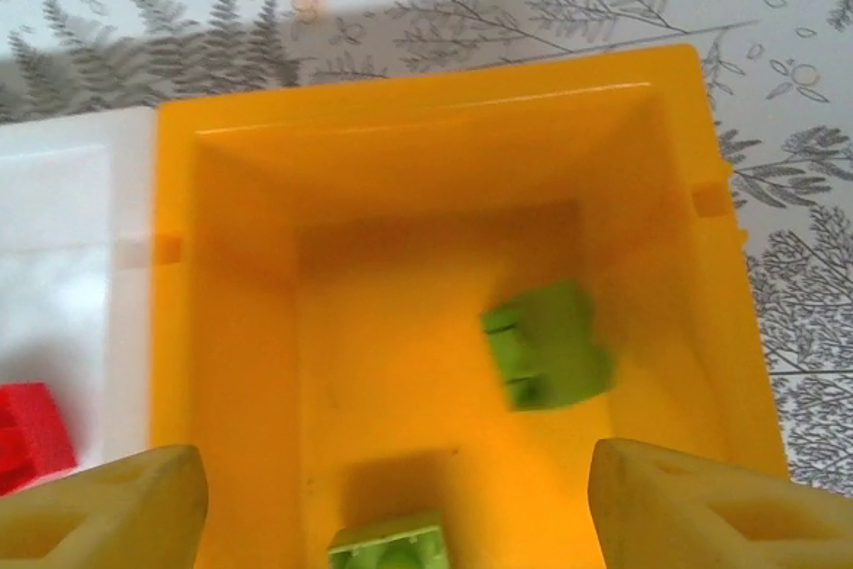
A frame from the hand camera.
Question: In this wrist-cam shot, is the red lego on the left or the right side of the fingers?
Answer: left

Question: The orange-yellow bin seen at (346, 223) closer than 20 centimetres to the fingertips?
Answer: yes

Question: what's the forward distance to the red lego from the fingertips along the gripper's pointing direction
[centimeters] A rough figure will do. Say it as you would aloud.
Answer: six centimetres

